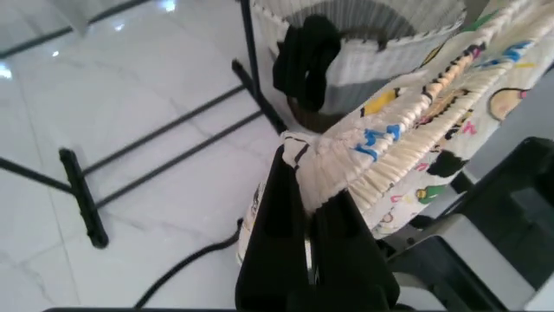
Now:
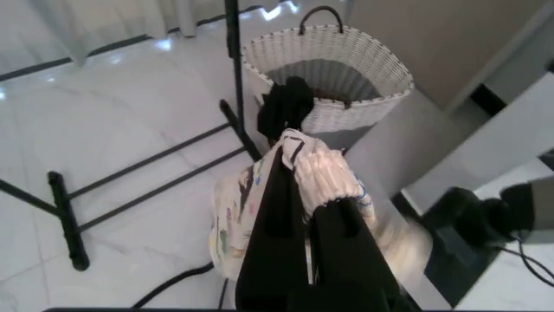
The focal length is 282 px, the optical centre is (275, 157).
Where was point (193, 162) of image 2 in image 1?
[207, 130]
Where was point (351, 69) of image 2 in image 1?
[382, 6]
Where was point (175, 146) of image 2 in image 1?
[187, 114]
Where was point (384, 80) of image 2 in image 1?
[426, 14]
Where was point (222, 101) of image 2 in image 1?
[235, 62]
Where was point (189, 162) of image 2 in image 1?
[202, 130]
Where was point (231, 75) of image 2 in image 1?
[243, 32]
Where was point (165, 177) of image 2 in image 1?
[179, 148]
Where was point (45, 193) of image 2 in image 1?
[58, 171]
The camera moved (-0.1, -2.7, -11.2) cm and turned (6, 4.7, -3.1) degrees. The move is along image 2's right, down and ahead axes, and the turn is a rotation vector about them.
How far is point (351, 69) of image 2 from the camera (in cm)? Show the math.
Same point in image 1: (382, 6)
Lens distortion: small
Corrected for the turn = (382, 6) rotated by (-6, -4.7, 3.1) degrees = (359, 50)
Parallax in y = 50 - 69 = -19 px
Pixels from centre = 50 - 157 = -107 px
Depth = (focal length * move down - pixels from centre * move ahead) / parallax = (282 * (-2.7) - (-107) * (-11.2)) / (-19) = (-761.4 - 1198.4) / (-19) = -1959.8 / (-19) = 103.1 cm
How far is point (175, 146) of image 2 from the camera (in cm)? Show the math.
Same point in image 1: (187, 114)
Lens distortion: small
Corrected for the turn = (187, 114) rotated by (-6, -4.7, 3.1) degrees = (164, 138)
Parallax in x = 164 - 175 = -11 px
Pixels from centre = 164 - 275 = -111 px
Depth = (focal length * move right - pixels from centre * move ahead) / parallax = (282 * (-0.1) - (-111) * (-11.2)) / (-11) = (-28.2 - 1243.2) / (-11) = -1271.4 / (-11) = 115.6 cm
